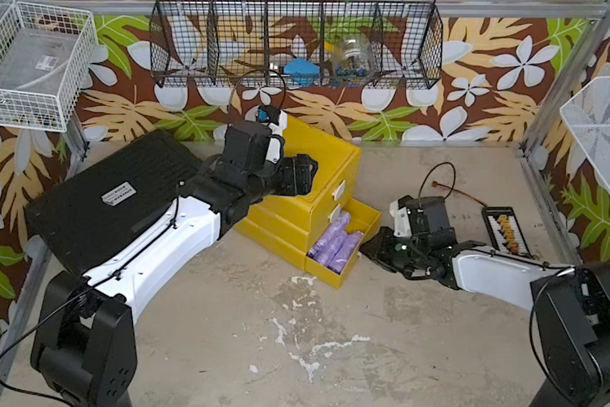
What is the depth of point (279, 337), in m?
0.91
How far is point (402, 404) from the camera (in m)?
0.83
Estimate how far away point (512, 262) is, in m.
0.61
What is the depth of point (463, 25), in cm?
100.7
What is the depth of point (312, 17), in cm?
95.0
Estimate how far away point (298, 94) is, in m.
1.15
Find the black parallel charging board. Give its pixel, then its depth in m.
(509, 238), 1.039 m
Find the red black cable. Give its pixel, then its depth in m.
(435, 184), 1.149 m
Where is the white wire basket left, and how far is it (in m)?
(25, 65), 0.871 m
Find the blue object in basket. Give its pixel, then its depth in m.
(303, 72), 0.957 m
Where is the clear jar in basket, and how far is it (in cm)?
(354, 61), 99.7 cm
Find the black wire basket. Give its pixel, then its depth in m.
(269, 35), 0.991 m
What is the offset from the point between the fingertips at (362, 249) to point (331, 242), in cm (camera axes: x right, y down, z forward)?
-6.3, -1.2, 0.9
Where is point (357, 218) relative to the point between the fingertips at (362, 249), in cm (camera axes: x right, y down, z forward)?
-0.1, -5.9, 6.2
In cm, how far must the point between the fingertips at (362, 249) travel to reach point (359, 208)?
10.2
